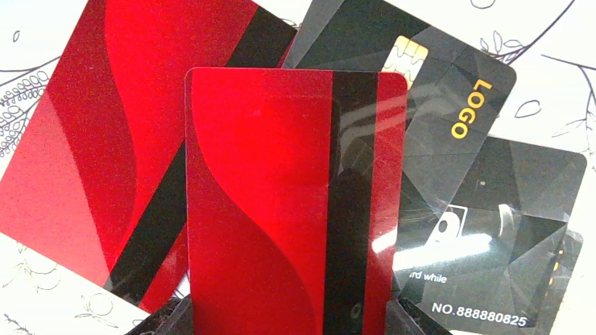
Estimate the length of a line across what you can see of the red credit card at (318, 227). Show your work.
Real size ≈ 5.3 cm
Endpoints: (188, 227), (395, 227)
Apparent size = 395 - 188 = 207 px
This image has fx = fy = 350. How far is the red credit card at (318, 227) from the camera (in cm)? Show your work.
Distance from the camera = focal length · real size / apparent size = 350 · 5.3 / 207 = 9.0 cm
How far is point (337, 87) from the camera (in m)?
0.085
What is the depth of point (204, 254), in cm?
9.1
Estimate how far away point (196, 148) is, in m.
0.088
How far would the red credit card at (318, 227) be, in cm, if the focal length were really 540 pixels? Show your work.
Distance from the camera = focal length · real size / apparent size = 540 · 5.3 / 207 = 13.8 cm
